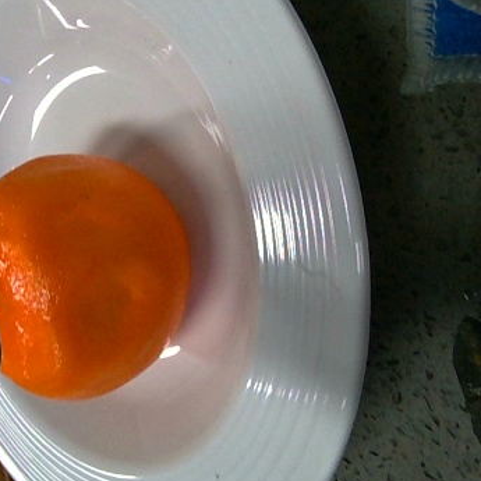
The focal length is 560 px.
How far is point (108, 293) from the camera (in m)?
0.145
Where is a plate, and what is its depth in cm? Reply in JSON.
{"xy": [92, 14], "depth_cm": 17.0}
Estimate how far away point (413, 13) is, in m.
0.119
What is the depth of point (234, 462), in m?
0.145
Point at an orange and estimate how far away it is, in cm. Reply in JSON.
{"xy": [71, 248], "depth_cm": 14.2}
